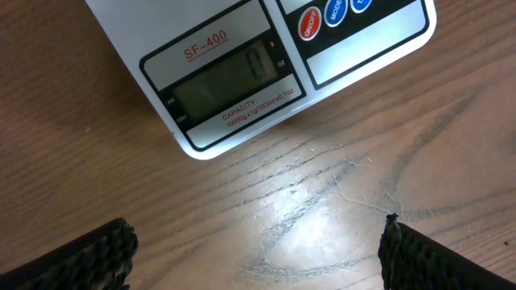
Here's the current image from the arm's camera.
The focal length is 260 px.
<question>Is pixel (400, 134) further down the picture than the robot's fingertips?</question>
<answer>no</answer>
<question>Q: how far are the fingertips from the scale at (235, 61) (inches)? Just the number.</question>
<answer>3.3</answer>
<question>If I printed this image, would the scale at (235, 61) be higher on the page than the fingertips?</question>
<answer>yes</answer>
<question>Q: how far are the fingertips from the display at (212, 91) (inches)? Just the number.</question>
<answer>3.0</answer>
